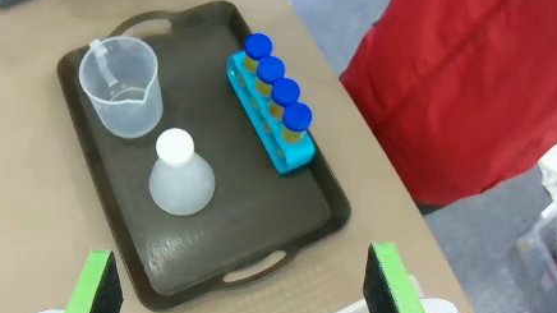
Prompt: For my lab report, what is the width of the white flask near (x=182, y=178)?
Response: For the white flask near (x=182, y=178), the width is 7.5 cm.

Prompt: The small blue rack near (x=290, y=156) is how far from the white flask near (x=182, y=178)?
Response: The actual distance between the white flask near (x=182, y=178) and the small blue rack near (x=290, y=156) is close to 14.1 cm.

